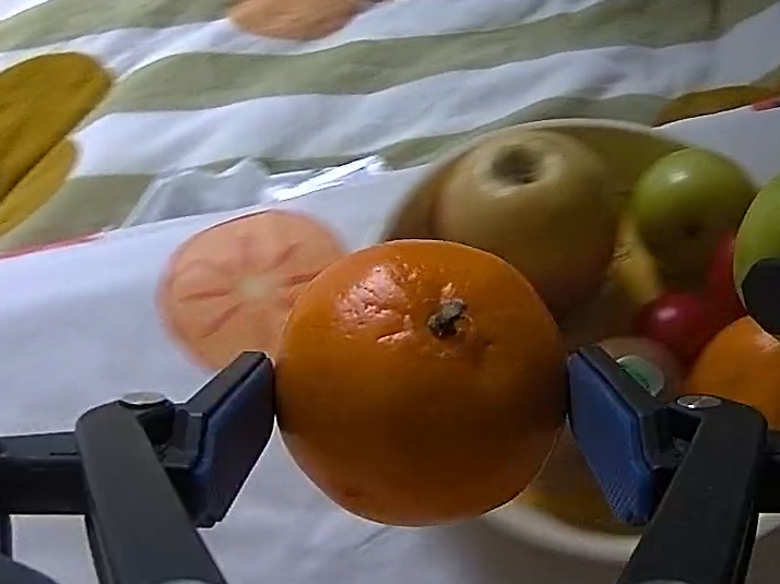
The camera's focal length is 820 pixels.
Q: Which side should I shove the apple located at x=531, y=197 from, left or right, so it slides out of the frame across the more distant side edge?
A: right
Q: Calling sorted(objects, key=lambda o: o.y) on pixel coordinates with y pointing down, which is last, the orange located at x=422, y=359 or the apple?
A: the orange
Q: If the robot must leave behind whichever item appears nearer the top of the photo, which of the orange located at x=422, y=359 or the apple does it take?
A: the orange
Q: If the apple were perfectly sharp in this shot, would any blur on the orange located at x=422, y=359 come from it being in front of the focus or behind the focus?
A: in front of the focus
